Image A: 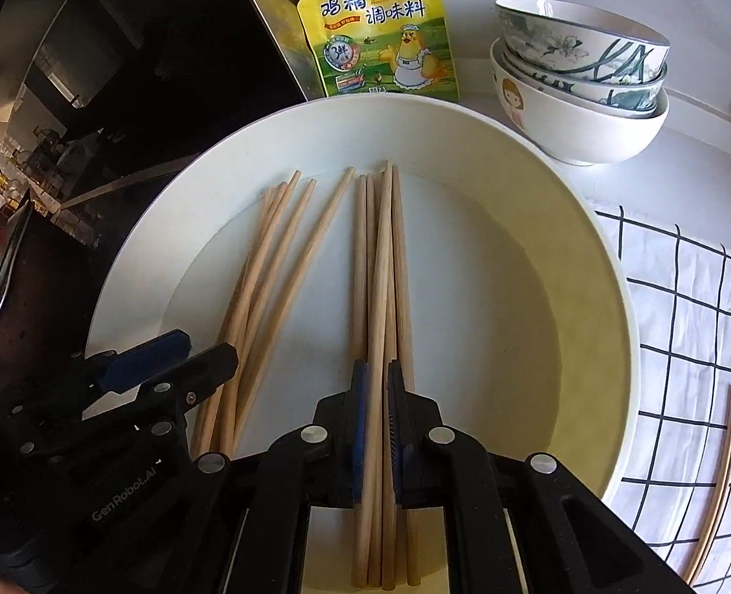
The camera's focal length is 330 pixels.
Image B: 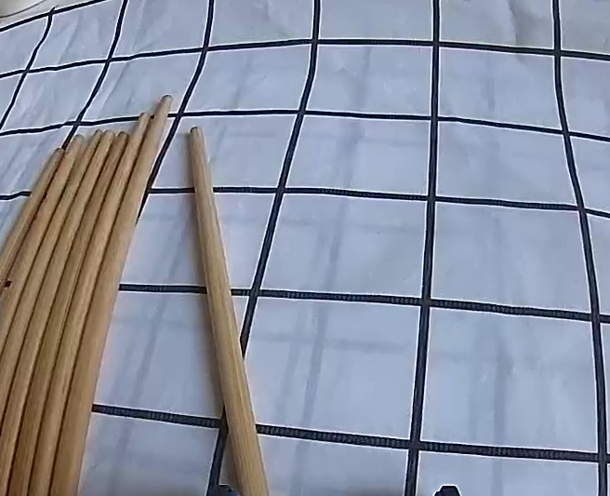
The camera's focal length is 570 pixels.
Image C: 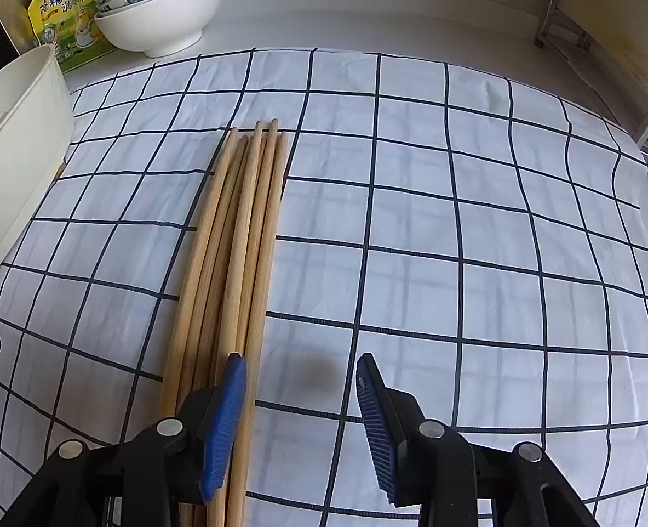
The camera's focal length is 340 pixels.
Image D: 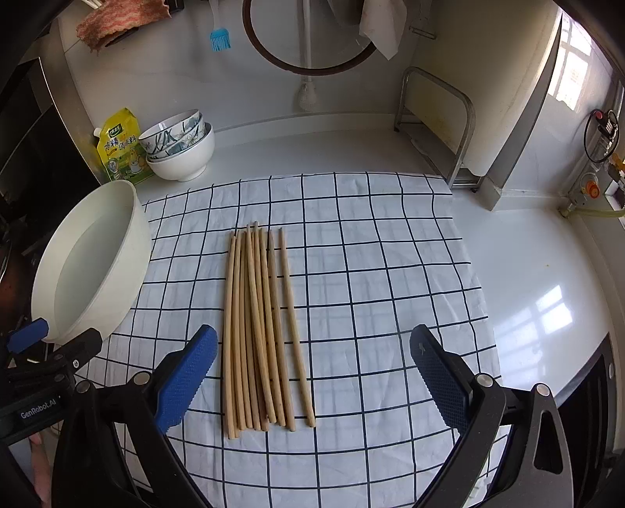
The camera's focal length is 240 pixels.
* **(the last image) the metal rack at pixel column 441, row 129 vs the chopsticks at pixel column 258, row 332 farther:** metal rack
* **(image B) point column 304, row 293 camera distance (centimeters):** 15.7
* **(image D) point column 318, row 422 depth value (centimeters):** 19.4
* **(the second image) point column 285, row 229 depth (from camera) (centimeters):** 17.2
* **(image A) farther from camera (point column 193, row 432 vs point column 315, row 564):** point column 193, row 432
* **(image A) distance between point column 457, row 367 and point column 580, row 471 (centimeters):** 7.6
